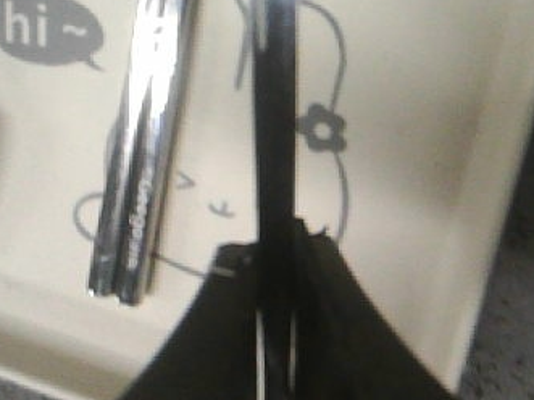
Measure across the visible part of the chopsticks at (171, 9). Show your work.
Real size ≈ 1.4 cm
Endpoints: (138, 4), (195, 13)
Apparent size = √((195 - 138)² + (13 - 4)²) = 58 px
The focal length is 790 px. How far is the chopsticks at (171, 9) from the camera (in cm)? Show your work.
Depth = focal length · real size / apparent size = 790 · 1.4 / 58 = 19.1 cm
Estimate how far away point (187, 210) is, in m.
0.19
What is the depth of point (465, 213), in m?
0.17
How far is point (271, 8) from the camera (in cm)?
9.8
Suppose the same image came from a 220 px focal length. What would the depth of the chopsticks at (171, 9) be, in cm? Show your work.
Depth = focal length · real size / apparent size = 220 · 1.4 / 58 = 5.3 cm
